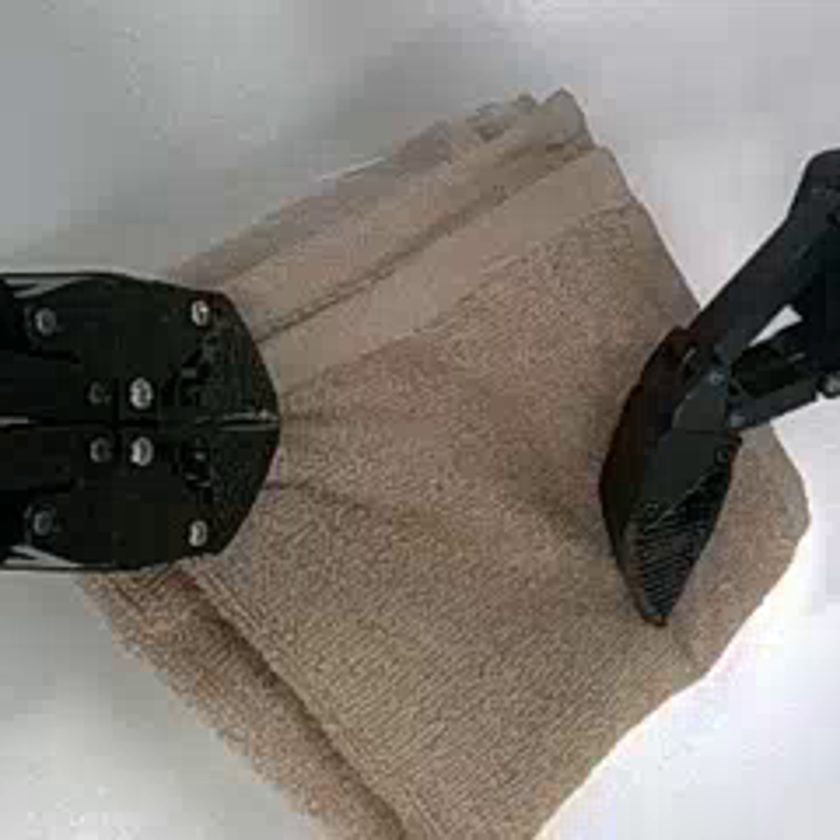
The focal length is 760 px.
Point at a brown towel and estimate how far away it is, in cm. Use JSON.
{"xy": [411, 652], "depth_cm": 20.7}
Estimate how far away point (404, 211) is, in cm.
21.1
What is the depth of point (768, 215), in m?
0.33
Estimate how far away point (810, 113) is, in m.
0.34
